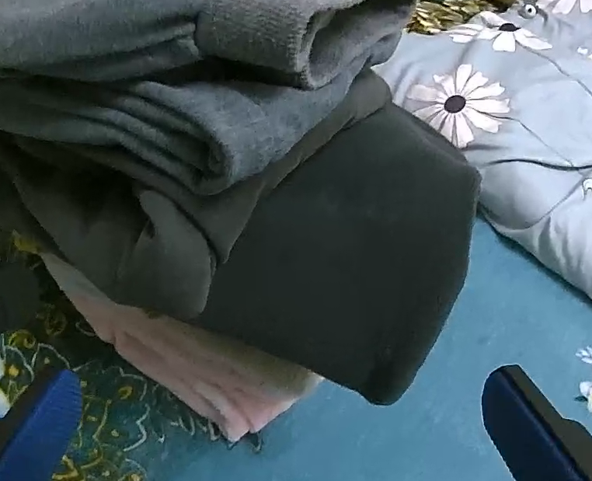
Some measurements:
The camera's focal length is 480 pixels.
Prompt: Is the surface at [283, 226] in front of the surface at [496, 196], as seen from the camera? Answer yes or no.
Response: Yes

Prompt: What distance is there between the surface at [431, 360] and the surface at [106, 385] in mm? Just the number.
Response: 275

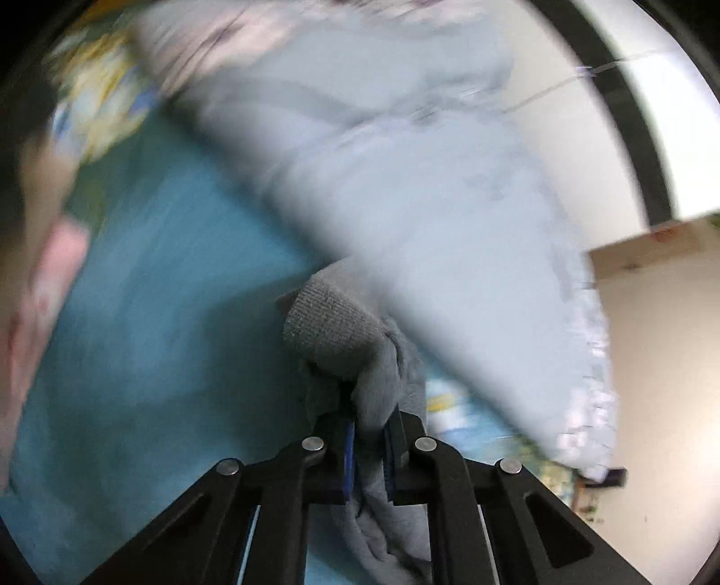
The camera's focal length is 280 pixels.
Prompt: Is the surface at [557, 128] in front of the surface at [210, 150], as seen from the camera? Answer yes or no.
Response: No

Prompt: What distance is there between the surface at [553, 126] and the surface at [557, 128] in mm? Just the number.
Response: 23

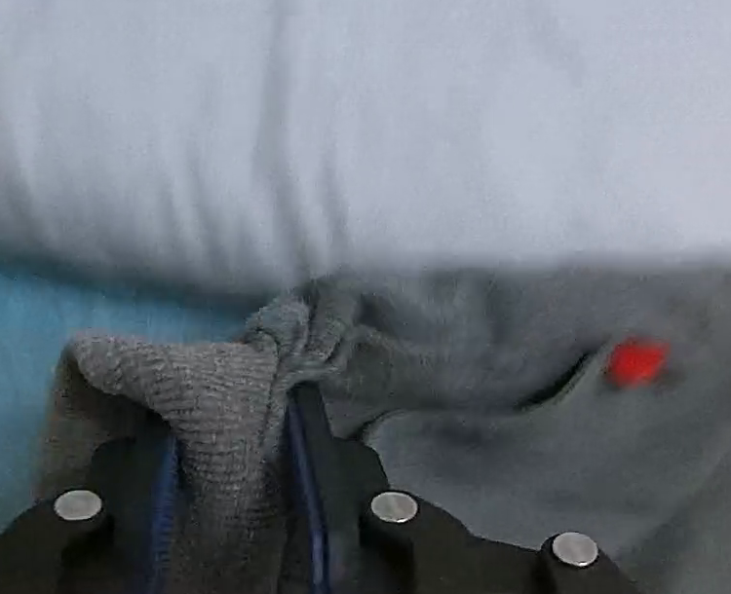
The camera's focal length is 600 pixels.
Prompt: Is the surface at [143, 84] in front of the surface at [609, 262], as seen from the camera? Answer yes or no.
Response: Yes

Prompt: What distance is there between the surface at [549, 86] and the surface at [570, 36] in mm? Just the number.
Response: 31

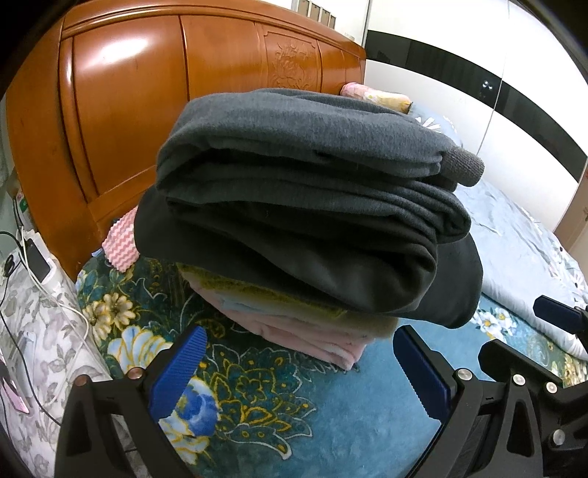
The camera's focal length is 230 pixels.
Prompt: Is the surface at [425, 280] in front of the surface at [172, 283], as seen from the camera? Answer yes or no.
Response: Yes

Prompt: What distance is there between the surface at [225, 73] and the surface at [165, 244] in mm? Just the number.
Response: 512

